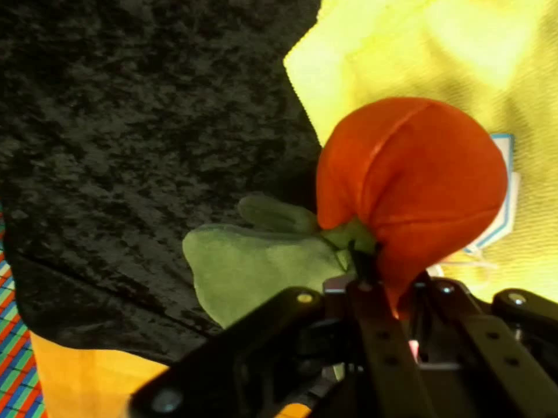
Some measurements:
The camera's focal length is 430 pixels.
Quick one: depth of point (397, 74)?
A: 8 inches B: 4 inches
A: 8 inches

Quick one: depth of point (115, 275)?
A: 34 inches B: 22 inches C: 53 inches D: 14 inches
D: 14 inches

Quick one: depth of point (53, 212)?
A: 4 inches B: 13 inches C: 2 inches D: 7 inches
B: 13 inches

